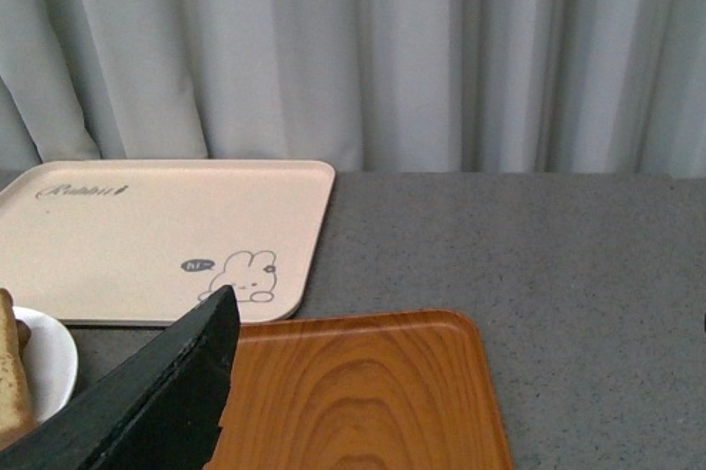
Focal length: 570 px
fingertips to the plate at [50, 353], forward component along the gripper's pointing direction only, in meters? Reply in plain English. The forward offset of the plate at [50, 353] from the gripper's fingertips along the gripper's axis is 0.218 metres.
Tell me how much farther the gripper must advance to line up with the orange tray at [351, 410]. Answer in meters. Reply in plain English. To be level with the orange tray at [351, 410], the gripper must still advance 0.189 metres.
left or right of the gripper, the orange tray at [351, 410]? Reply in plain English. To bring the tool in line with the orange tray at [351, 410], nudge it left.
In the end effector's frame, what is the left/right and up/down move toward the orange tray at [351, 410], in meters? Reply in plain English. In the end effector's frame, pointing the fingers straight at the orange tray at [351, 410] calls for a shift of 0.054 metres left and 0.281 metres down.
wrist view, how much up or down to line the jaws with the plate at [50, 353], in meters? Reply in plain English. Looking through the wrist camera, the vertical separation between the gripper's forward line and the plate at [50, 353] is 0.258 metres down.
